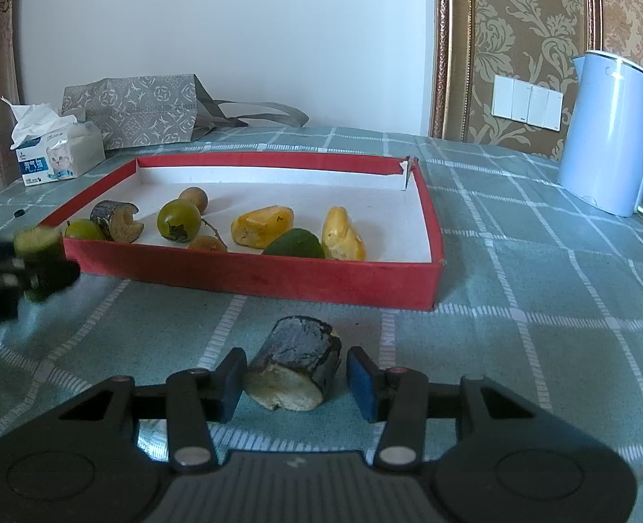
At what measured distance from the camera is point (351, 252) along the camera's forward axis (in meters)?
0.229

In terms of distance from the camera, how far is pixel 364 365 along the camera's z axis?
0.110 m

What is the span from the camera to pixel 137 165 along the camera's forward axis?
1.219ft

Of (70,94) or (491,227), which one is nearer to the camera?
(491,227)

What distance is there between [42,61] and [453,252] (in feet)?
4.188

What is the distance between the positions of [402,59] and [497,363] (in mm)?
737

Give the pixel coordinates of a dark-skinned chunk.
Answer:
(294, 369)

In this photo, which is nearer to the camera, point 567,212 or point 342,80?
point 567,212

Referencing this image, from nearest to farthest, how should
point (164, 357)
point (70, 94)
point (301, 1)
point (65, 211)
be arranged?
point (164, 357) < point (65, 211) < point (70, 94) < point (301, 1)

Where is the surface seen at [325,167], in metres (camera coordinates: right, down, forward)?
(0.005, -0.098, 0.358)

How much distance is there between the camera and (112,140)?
510 mm

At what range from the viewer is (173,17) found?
0.670 m

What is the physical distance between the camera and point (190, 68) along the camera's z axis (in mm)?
744

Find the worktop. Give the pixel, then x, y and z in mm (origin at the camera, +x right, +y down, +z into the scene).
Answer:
(540,301), at (160, 28, 218)

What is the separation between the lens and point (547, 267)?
0.842 feet

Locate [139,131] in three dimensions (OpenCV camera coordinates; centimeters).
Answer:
(-30.7, -22.6, 51.3)

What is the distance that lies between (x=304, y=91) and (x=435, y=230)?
0.661 metres

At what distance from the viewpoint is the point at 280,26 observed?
0.676 m

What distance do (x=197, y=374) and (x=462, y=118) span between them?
73.1 cm
